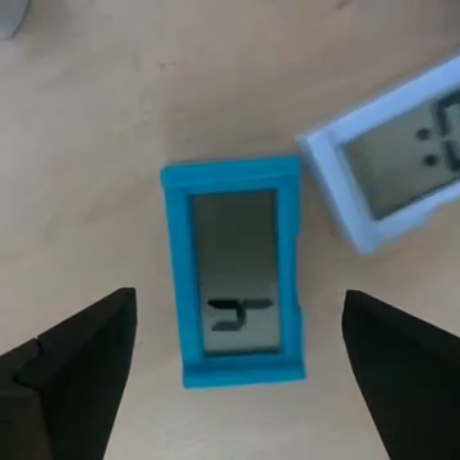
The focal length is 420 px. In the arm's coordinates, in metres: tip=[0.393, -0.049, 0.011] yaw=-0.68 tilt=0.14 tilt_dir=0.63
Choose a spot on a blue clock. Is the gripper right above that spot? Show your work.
Blue clock: at (234, 270)
Going straight down, the gripper lands at: (233, 293)
Gap right in the image: about 0.001 m
Gap up in the image: about 0.007 m
Image right, in the arm's axes = (cos(yaw), sin(yaw)) = (cos(-0.68), sin(-0.68)) = (0.778, -0.629)
Image up, in the arm's axes = (-sin(yaw), cos(yaw)) = (0.629, 0.778)
Move = gap right * image right + gap up * image up = 0.001 * (0.778, -0.629) + 0.007 * (0.629, 0.778) = (0.005, 0.005) m
New position = tip + move = (0.393, -0.049) + (0.005, 0.005) = (0.398, -0.044) m
Distance to move = sqrt(0.005^2 + 0.005^2) = 0.007 m
Lined up (within 0.02 m)? 0.007 < 0.02, so yes
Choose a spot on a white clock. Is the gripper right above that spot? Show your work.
White clock: at (450, 133)
Going straight down, the gripper lands at: (233, 293)
Gap right in the image: about 0.057 m
Gap up in the image: about 0.044 m
Image right, in the arm's axes = (cos(yaw), sin(yaw)) = (cos(-0.68), sin(-0.68)) = (0.778, -0.629)
Image up, in the arm's axes = (-sin(yaw), cos(yaw)) = (0.629, 0.778)
Move = gap right * image right + gap up * image up = 0.057 * (0.778, -0.629) + 0.044 * (0.629, 0.778) = (0.072, -0.002) m
New position = tip + move = (0.393, -0.049) + (0.072, -0.002) = (0.465, -0.051) m
Distance to move = sqrt(0.072^2 + (-0.002)^2) = 0.072 m
Lined up (within 0.02 m)? 0.072 >= 0.02, so no
